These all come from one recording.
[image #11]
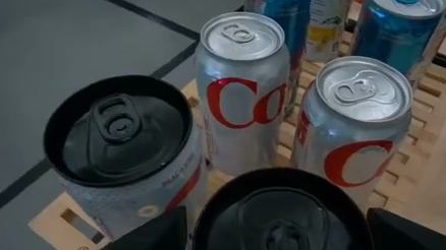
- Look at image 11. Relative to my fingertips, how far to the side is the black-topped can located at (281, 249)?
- left: 0.1 inches
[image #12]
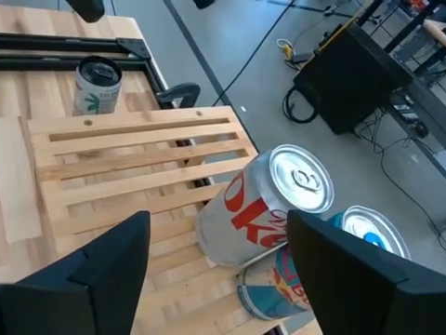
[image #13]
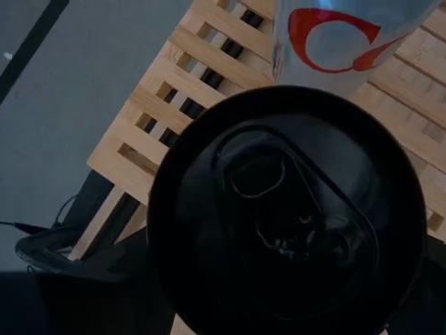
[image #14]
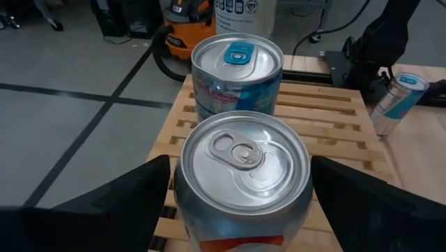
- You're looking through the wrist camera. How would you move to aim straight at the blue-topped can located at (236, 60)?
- left: 0.1 inches, up: 1.9 inches
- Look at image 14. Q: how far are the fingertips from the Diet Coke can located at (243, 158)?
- 0.7 inches
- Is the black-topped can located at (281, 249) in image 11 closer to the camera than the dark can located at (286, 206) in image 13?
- no
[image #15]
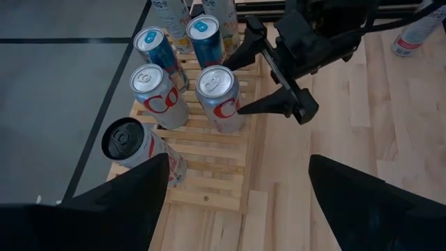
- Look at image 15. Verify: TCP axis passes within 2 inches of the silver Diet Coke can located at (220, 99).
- yes
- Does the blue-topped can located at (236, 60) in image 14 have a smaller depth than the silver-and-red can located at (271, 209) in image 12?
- yes
